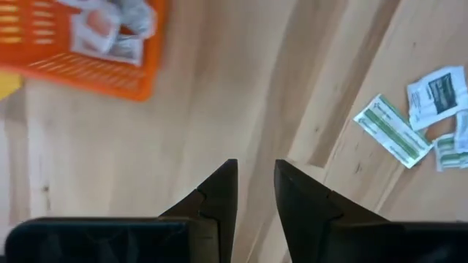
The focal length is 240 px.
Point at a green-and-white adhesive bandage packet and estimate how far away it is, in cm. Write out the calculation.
Position in the image: (381, 120)
Opposite edges: (381, 145), (405, 120)
Apparent size = sqrt((405 - 381)^2 + (145 - 120)^2) = 35 px
True size ≈ 3.3 cm
Distance from the camera = focal length * true size / apparent size = 240 * 3.3 / 35 = 22.6 cm
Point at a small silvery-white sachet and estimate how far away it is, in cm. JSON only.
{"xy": [437, 94], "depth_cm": 22.9}
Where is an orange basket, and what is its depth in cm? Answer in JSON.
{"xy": [36, 55], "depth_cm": 18.3}
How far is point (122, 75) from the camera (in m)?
0.19
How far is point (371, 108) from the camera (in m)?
0.23
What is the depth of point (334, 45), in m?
0.21
